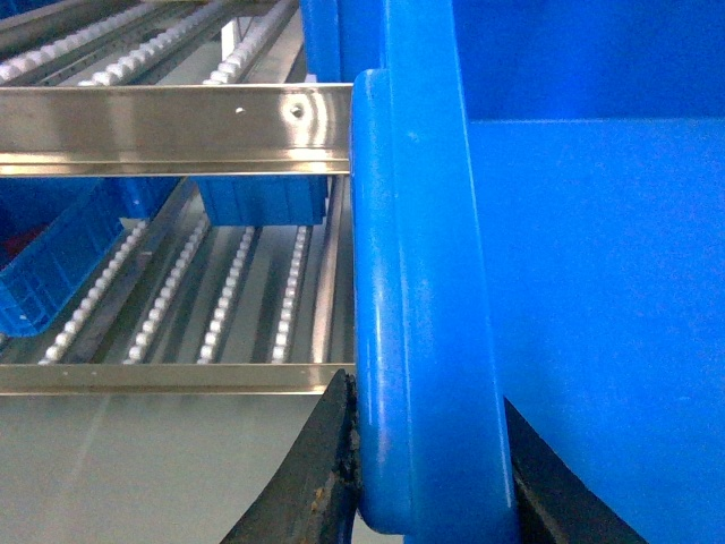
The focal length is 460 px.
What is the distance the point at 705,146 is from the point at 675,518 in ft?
0.711

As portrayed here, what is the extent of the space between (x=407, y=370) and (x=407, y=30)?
7.2 centimetres

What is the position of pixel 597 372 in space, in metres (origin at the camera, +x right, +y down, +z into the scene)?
(0.113, 0.046, 0.229)

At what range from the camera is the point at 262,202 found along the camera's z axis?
3.687ft

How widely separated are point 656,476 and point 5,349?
1200 millimetres

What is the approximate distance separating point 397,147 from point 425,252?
0.021 m

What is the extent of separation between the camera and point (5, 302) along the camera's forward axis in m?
0.892

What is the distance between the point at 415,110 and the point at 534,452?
6.4 centimetres

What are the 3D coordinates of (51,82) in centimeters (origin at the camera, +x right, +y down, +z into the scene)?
(-45.5, -28.2, 64.4)

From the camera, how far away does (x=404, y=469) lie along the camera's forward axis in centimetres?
6.8

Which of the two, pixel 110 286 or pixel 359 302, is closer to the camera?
pixel 359 302

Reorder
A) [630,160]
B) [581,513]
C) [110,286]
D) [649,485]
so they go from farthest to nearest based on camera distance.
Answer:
[110,286] → [630,160] → [649,485] → [581,513]

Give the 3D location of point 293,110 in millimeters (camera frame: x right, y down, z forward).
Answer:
(-79, -170, 455)

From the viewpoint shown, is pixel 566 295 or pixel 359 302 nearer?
pixel 359 302

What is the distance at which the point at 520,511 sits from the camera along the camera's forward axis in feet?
0.216

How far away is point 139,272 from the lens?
1104 millimetres

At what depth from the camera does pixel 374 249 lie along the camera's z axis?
3.04 inches

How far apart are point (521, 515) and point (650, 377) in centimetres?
20.1

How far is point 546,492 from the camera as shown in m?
0.064

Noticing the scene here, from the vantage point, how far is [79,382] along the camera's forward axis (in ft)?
2.775

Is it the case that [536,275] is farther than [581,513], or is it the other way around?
[536,275]

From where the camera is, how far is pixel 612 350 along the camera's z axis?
0.234 metres

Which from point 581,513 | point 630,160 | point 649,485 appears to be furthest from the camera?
point 630,160
